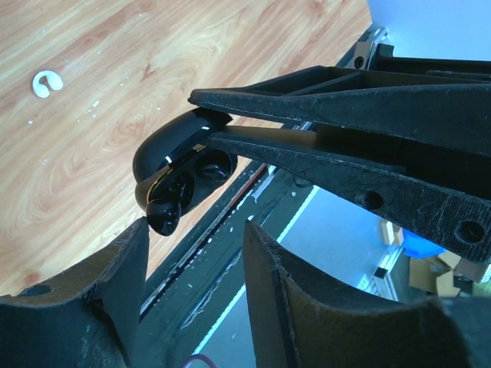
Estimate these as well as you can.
Input: State whether the black earbud at (x=163, y=217) appears left or right of the gripper.
Output: left
Input: Straight-line distance, gripper fingertips to the case at (x=171, y=143), in m? No need to be exact.
Output: 0.04 m
